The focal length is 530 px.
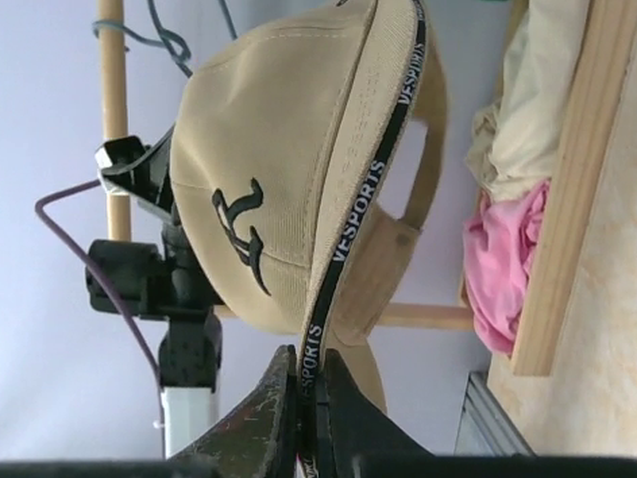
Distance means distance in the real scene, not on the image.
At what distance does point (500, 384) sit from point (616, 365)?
29.1 cm

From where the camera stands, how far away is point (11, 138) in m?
0.765

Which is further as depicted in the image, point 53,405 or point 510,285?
point 53,405

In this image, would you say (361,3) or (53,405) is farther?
(53,405)

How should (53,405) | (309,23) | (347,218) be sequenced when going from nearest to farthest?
(347,218), (309,23), (53,405)

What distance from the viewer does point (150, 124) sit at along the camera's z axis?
770mm

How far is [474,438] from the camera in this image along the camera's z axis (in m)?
0.879

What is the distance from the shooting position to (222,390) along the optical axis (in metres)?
0.885

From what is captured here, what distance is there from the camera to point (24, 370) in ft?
2.848

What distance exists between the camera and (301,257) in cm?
12.9

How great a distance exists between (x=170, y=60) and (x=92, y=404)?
22.82 inches

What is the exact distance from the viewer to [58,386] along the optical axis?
34.67 inches

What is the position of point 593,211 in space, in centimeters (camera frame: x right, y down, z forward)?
(31.1, -3.1, 59.2)

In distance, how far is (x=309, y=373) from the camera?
11.0cm

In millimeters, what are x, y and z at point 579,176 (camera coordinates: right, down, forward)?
(288, -69, 581)

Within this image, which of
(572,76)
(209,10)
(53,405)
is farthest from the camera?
(53,405)

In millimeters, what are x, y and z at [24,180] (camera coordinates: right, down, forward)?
(-430, -85, 782)

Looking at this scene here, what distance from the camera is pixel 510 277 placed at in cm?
66.2

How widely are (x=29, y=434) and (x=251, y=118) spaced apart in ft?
3.203

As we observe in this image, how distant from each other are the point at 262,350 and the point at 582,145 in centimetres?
56.1

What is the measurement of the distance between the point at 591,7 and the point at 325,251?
557 millimetres

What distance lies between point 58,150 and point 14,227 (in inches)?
5.56

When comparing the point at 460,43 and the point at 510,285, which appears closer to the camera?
the point at 510,285
